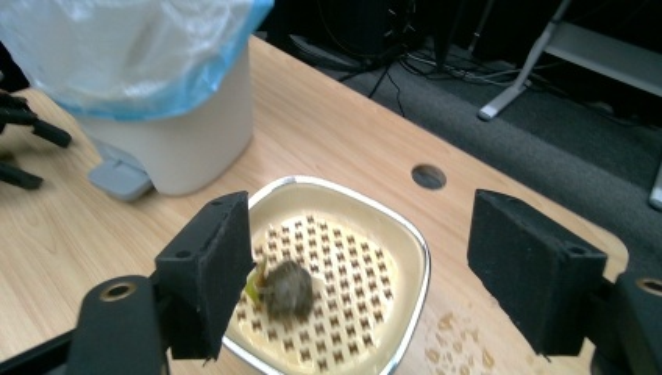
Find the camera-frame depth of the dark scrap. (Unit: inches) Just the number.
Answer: 8.8
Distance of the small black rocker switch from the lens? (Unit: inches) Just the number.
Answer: Not in frame
